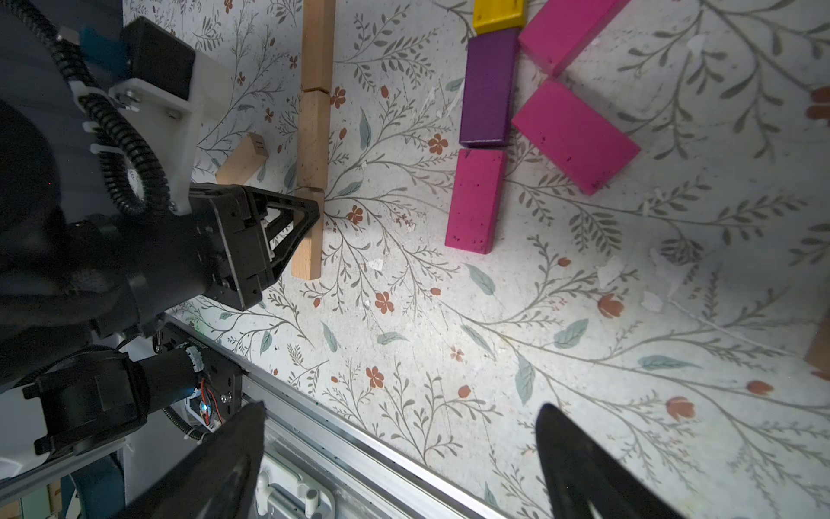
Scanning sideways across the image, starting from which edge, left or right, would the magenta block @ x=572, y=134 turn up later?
left
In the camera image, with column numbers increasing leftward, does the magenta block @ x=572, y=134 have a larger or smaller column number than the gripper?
smaller
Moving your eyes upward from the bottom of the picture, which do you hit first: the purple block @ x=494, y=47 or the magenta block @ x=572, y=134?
the magenta block
